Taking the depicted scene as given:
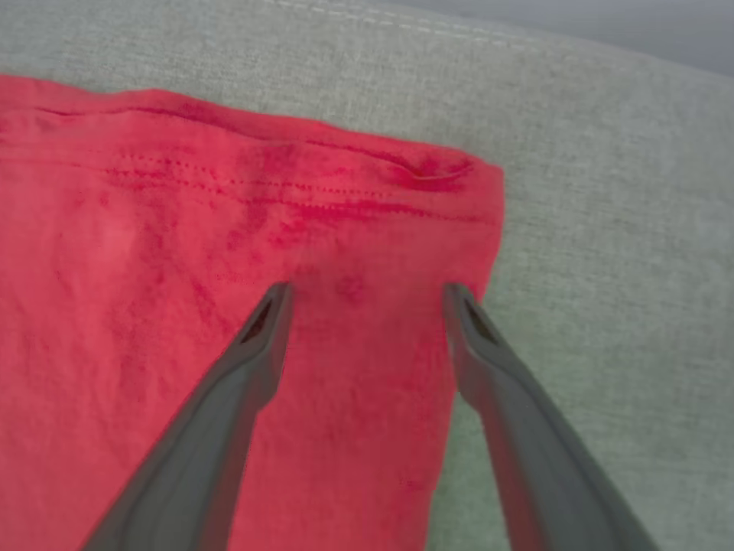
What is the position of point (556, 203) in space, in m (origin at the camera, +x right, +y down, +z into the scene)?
(0.067, -0.025, 0.131)

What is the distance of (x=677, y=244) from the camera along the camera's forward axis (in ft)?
0.418

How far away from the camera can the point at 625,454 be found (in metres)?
0.117

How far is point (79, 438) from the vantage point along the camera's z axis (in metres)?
0.114

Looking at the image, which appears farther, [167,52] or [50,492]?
[167,52]

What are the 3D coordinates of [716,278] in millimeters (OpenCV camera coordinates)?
(119, 1, 124)

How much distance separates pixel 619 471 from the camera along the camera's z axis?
116 mm

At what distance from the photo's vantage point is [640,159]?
0.132m

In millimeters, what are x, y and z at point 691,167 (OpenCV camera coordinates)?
(116, -39, 131)

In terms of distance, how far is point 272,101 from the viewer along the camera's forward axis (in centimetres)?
14.1

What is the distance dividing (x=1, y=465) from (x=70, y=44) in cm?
15.8

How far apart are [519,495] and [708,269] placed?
0.118m

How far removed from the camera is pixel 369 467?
0.111m

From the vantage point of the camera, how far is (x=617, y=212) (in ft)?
0.427

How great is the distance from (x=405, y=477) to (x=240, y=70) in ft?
0.517

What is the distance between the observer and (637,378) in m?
0.120

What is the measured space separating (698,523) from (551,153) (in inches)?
5.27

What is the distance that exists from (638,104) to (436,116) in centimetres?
7.4

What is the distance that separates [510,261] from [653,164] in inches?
2.53
